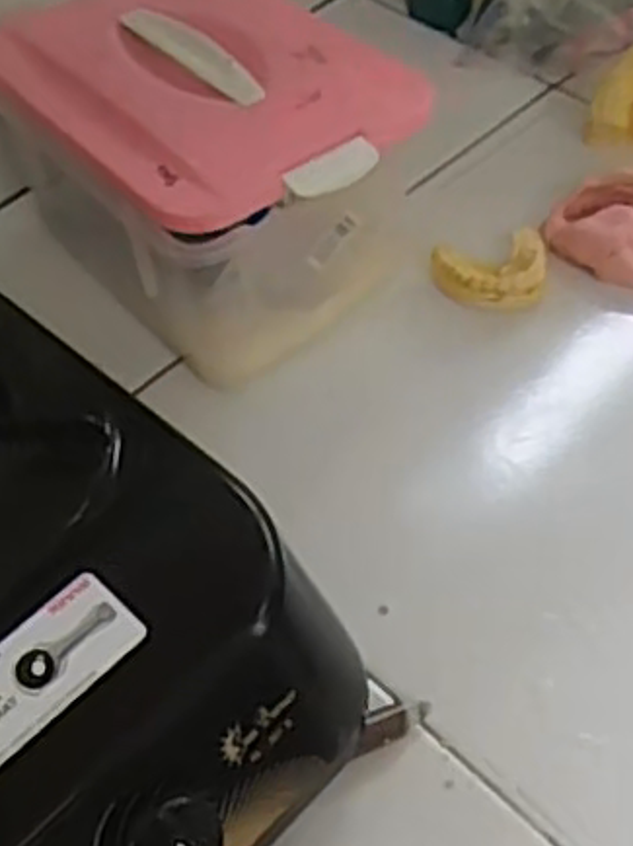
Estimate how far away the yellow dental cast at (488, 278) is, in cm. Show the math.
Opposite edges: (432, 279), (547, 254)
True size ≈ 6.8 cm
Size in the image = √((547 - 432)² + (279 - 254)²) = 118 px
Focal length ≈ 1150 px
Distance = focal length · true size / size in the image = 1150 · 6.8 / 118 = 66.3 cm
